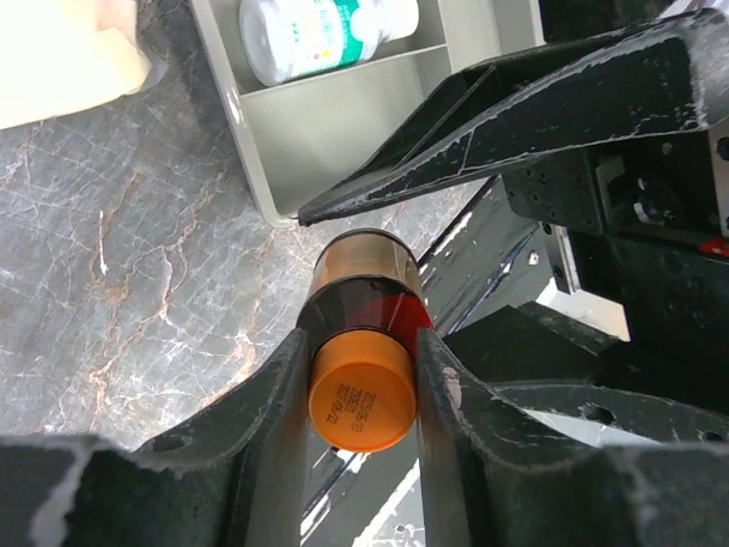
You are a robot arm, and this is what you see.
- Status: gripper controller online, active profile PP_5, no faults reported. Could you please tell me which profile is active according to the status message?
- PP_5
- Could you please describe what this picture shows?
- A black gripper holds a dark amber bottle with an orange cap above a grey marbled surface, near a divided tray with a white bottle lying in it.
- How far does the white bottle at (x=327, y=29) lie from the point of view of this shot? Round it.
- 27 cm
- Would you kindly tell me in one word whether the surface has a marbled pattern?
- Yes
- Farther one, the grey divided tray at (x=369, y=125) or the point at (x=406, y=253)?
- the grey divided tray at (x=369, y=125)
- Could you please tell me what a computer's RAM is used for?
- Temporarily storing data in use
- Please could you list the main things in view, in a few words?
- Gripper, two bottles, divided tray, marbled surface
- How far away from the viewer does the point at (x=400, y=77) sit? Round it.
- 35 cm
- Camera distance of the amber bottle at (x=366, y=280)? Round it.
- 16 cm
